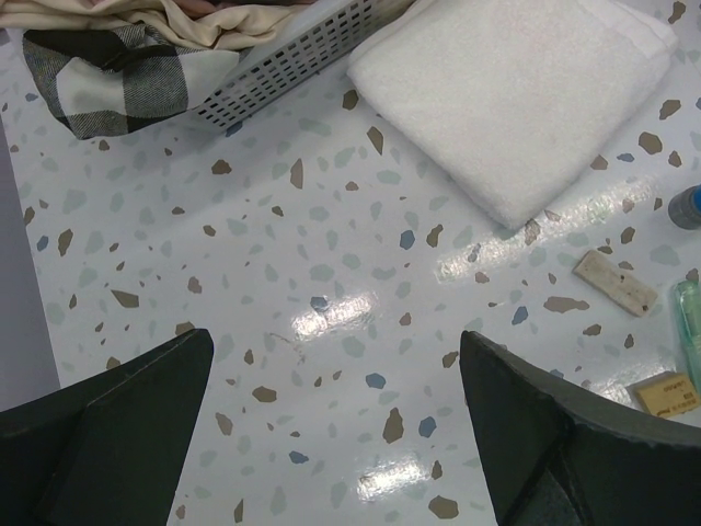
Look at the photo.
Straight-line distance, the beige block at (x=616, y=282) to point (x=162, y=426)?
30.4 centimetres
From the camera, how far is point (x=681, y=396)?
28.2 centimetres
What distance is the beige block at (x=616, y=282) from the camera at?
30.1 centimetres
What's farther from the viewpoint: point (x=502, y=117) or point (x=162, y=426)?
Point (x=502, y=117)
